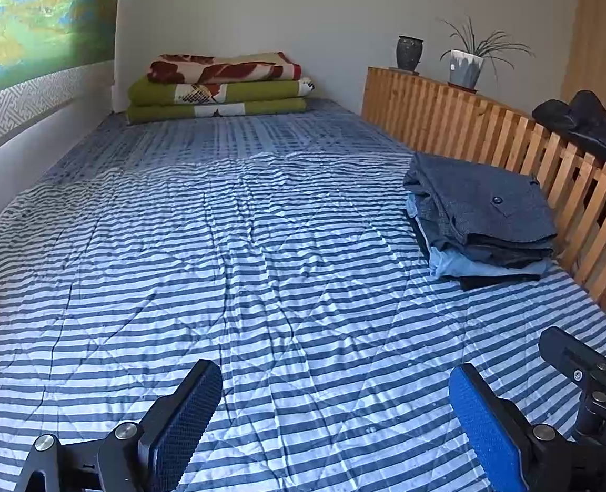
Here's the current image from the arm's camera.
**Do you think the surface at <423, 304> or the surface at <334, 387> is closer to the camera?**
surface at <334, 387>

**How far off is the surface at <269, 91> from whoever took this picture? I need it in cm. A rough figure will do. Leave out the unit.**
135

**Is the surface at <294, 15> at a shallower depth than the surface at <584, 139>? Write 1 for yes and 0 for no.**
0

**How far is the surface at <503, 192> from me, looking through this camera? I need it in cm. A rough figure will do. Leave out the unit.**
51

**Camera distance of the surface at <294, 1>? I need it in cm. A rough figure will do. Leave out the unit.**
145

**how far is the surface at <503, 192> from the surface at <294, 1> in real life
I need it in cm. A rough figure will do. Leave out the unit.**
166

